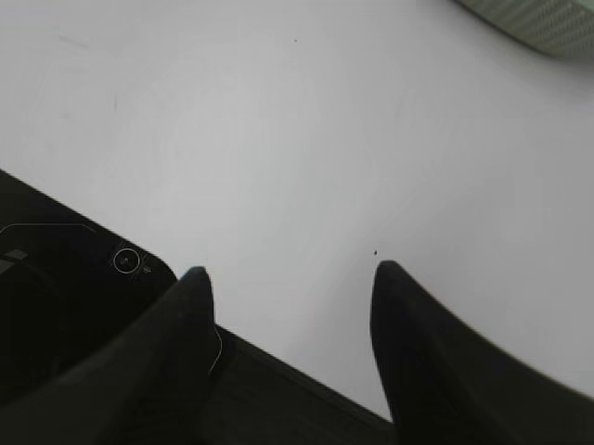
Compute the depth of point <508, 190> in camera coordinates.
39.6cm
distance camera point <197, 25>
38.4cm
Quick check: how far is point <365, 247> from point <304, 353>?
10.1cm
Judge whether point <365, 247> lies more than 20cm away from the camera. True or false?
True
